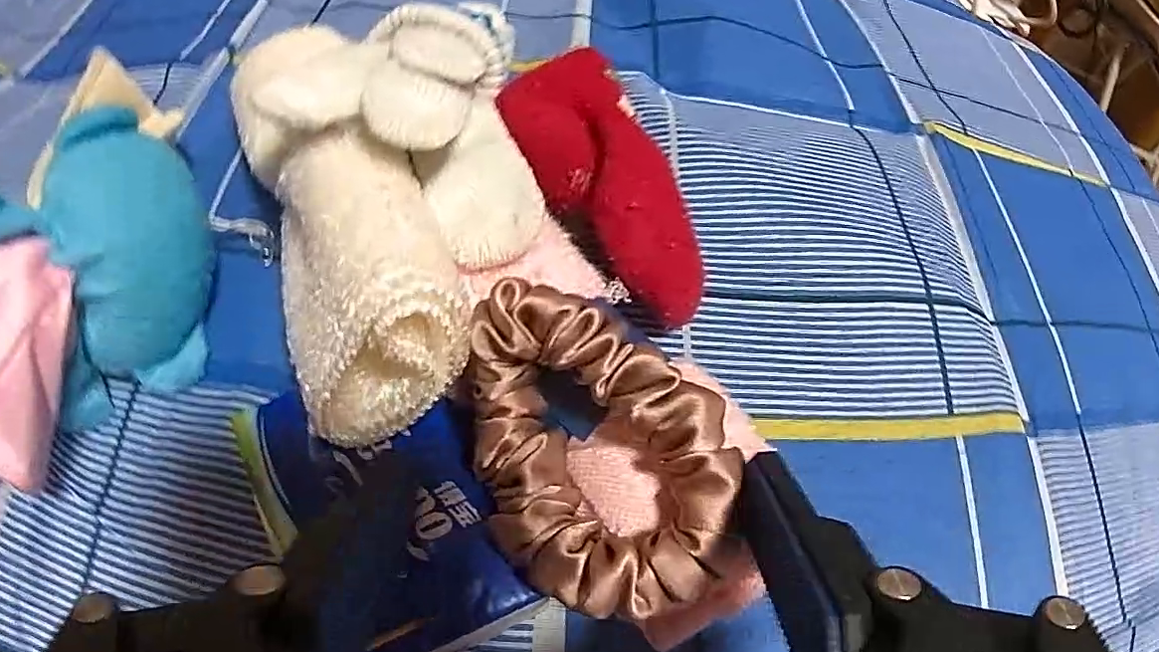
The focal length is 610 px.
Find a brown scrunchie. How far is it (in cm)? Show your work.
Location: (529, 325)
Opposite edges: (477, 430), (737, 488)
Span in the image = sqrt((737 - 477)^2 + (488 - 430)^2) = 266 px
Physical span: about 5.5 cm
Depth = focal length * physical span / span in the image = 610 * 5.5 / 266 = 12.6 cm
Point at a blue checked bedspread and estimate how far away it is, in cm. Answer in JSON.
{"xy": [971, 325], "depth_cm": 20.1}
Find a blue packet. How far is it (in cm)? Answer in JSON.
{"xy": [458, 590], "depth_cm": 11.6}
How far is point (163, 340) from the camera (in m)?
0.151
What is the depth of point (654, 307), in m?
0.172
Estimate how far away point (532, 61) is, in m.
0.258
